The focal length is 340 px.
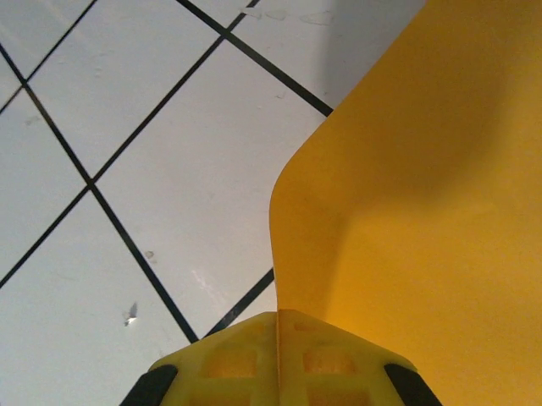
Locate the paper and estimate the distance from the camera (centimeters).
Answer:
(423, 186), 10.4 centimeters

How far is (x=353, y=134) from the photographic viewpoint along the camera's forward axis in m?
0.12

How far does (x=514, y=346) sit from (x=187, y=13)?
195 millimetres

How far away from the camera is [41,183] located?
0.596 feet

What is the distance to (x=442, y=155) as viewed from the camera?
107 millimetres

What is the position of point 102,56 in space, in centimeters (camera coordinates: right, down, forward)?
(-9.5, -8.6, 18.8)

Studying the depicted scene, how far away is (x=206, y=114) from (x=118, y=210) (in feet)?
0.20

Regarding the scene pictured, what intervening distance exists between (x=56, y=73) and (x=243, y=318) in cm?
18.7

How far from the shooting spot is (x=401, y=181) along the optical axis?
4.21 inches

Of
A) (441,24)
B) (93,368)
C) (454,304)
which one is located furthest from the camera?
(93,368)

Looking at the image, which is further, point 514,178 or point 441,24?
point 441,24

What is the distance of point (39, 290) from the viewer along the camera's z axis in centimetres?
16.4

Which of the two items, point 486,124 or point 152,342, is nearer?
point 486,124

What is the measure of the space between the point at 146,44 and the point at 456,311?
187mm

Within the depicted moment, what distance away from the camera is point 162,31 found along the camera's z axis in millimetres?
176

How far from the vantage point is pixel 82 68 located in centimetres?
19.2

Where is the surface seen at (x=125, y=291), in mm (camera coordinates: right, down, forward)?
(-64, 37, 146)

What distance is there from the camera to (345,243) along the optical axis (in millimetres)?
106
